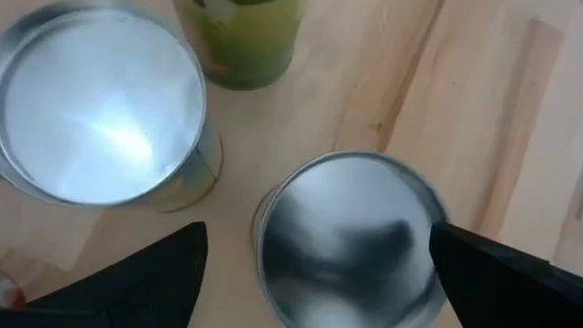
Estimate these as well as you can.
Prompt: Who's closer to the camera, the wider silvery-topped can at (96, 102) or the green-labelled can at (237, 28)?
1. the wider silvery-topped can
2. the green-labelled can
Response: 1

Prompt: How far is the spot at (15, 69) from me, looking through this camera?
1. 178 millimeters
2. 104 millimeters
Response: 2

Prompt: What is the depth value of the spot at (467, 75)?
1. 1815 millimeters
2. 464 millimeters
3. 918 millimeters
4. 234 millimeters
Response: 4

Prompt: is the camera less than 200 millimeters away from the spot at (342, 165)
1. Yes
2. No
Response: 1

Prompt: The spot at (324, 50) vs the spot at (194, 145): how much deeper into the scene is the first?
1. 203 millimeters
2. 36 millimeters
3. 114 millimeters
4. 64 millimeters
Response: 3

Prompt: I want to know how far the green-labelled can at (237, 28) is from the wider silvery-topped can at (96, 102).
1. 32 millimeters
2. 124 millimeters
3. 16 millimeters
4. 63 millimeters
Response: 4

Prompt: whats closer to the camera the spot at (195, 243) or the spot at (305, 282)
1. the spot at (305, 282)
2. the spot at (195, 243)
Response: 2

